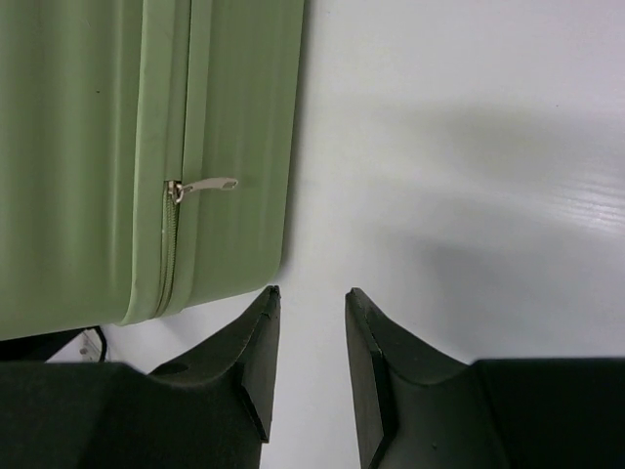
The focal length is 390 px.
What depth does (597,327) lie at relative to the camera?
0.203 meters

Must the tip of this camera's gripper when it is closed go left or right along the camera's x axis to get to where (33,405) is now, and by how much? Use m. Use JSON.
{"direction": "left", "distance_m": 0.021}

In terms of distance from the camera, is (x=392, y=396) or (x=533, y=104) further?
(x=533, y=104)

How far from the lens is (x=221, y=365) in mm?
75

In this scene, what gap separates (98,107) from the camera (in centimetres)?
20.0

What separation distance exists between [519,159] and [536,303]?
0.084 m

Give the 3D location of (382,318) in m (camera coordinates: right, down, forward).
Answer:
(0.018, 0.022, 0.109)

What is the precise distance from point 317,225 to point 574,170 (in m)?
0.185

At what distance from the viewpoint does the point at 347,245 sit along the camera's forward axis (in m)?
0.306

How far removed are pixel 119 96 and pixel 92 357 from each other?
2.018 feet

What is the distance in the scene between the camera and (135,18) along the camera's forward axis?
8.02 inches

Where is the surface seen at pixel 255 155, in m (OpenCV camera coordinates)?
(-0.049, -0.063, 0.291)

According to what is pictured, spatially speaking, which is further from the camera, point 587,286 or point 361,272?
point 361,272

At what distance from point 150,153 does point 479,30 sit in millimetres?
209

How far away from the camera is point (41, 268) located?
0.646 feet

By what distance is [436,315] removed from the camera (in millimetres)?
261

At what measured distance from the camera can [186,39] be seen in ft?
0.740

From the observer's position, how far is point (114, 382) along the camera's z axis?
36 mm

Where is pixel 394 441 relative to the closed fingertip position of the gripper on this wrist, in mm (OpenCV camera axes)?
(16, 14, -81)

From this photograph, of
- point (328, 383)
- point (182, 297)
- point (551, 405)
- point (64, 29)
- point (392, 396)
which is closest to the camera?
point (551, 405)

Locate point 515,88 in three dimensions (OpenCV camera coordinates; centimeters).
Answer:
(11.3, -8.8, 22.1)

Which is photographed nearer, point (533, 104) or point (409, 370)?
point (409, 370)

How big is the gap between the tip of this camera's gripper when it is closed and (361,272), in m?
0.154

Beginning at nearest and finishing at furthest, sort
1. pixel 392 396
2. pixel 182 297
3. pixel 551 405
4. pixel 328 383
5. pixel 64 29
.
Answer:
pixel 551 405 < pixel 392 396 < pixel 64 29 < pixel 182 297 < pixel 328 383

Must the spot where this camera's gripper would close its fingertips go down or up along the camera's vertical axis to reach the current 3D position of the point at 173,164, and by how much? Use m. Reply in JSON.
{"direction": "up", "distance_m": 0.067}

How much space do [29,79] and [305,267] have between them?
0.734 ft

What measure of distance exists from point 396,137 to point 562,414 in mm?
258
